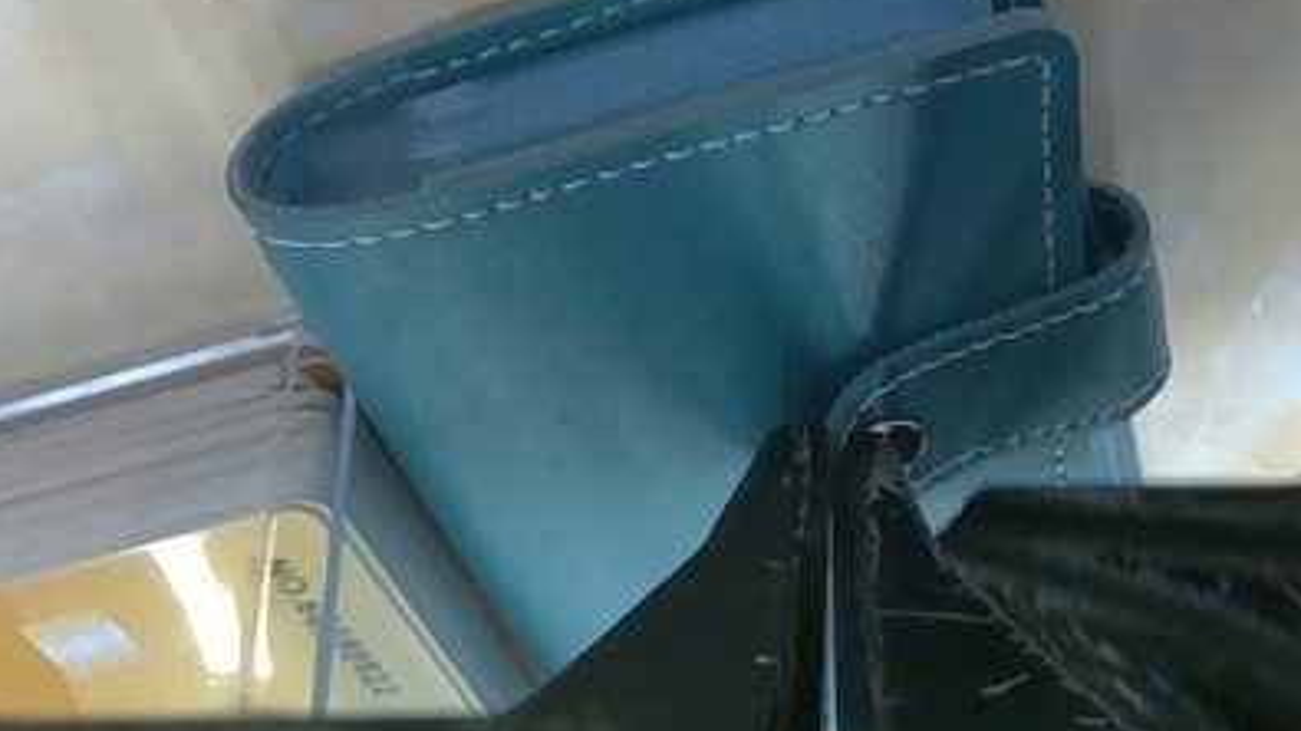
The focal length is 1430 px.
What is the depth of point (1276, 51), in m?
0.150
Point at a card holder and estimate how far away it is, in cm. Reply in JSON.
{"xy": [683, 212], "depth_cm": 12.6}
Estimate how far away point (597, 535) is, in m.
0.152
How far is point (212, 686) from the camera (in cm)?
14.8
